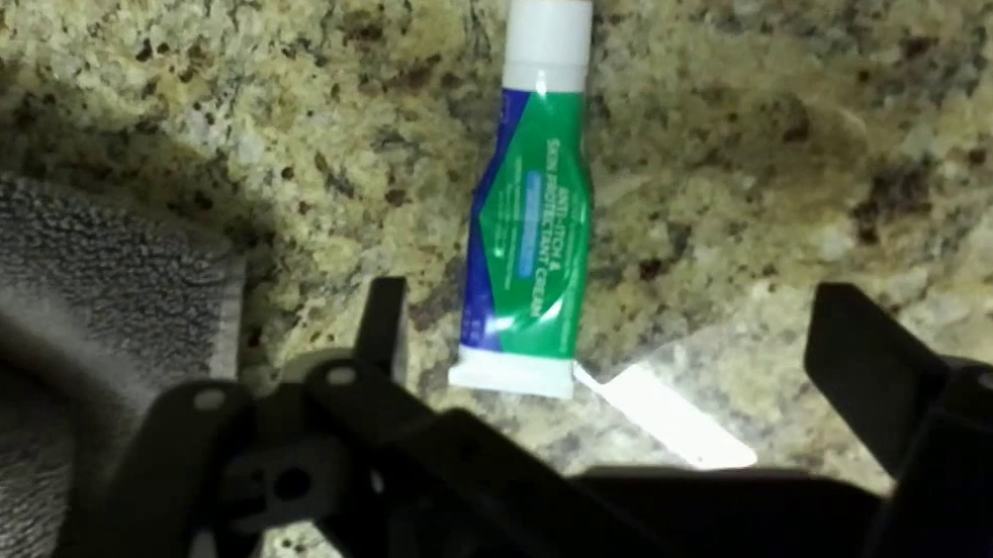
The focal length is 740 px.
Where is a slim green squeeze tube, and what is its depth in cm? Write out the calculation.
Location: (532, 201)
Edges: (477, 188), (591, 200)
Size in pixels = √((591 − 477)² + (200 − 188)²) = 115 px
True size ≈ 3.2 cm
Distance = focal length × true size / size in pixels = 740 × 3.2 / 115 = 20.6 cm
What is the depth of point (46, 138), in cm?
25.7
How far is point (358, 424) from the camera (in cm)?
10.3
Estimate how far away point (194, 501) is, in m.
0.087
